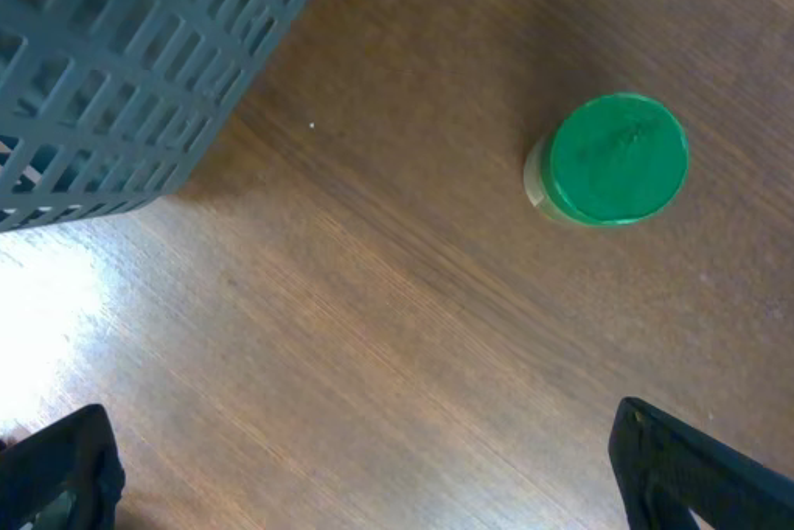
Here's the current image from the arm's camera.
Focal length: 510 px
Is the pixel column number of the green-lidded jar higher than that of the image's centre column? yes
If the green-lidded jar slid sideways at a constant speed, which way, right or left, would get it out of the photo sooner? right
